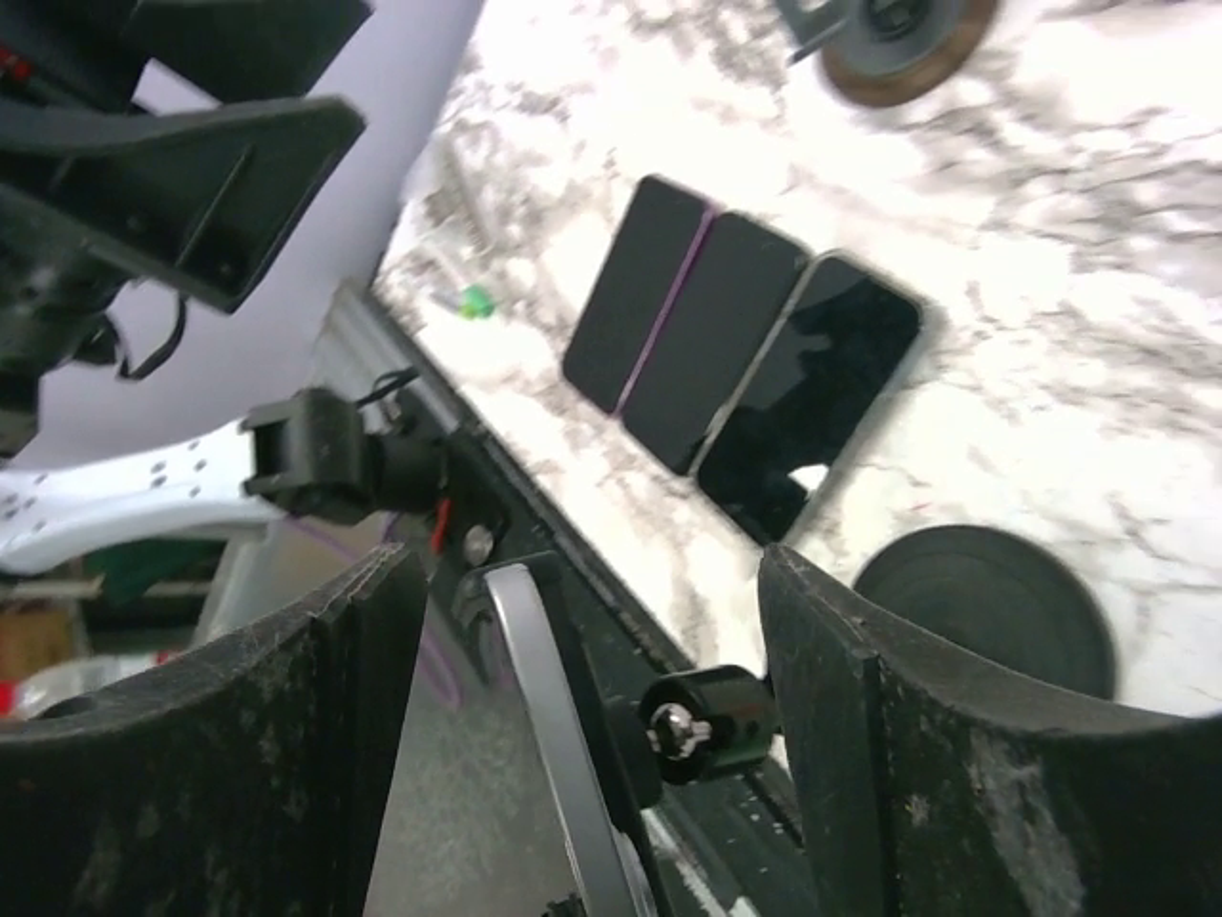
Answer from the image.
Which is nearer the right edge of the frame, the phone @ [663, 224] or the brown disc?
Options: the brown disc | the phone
the brown disc
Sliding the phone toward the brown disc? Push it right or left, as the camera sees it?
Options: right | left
right
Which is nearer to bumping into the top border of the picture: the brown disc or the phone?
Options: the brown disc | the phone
the brown disc
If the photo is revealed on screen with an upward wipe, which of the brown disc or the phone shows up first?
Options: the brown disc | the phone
the phone
